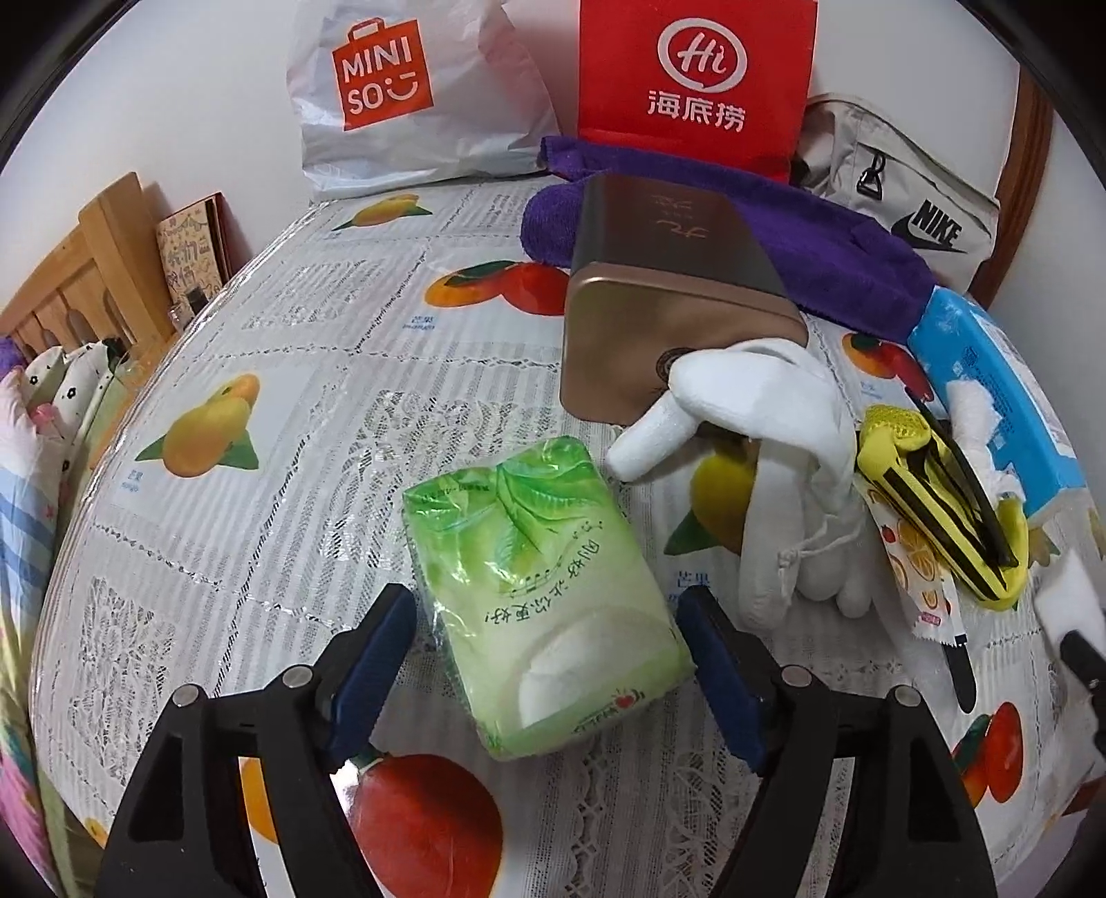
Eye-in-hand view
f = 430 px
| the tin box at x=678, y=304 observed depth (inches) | 4.5 |
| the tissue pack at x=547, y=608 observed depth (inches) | 3.4 |
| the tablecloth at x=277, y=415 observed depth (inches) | 6.3 |
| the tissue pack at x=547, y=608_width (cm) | 5.0 |
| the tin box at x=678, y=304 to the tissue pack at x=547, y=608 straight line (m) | 0.093 |
